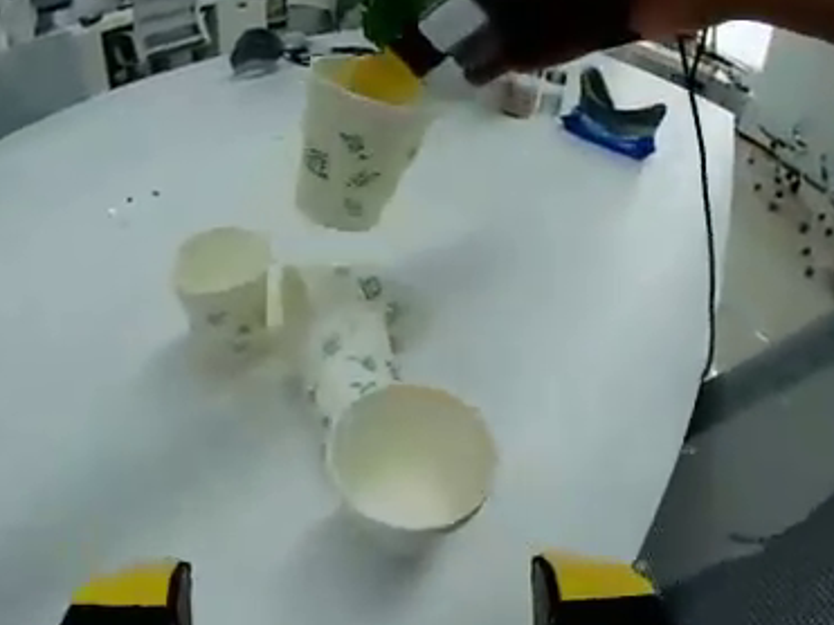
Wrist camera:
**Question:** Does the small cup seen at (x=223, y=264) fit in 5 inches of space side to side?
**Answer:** Yes.

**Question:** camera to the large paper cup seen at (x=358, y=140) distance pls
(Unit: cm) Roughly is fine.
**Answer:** Roughly 22 centimeters.

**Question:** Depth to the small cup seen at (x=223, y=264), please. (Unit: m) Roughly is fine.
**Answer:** Roughly 0.30 meters.

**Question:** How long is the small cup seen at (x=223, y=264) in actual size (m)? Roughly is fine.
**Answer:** Roughly 0.09 meters.

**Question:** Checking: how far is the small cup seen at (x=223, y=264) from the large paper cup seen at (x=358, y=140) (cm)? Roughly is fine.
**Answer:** Roughly 13 centimeters.

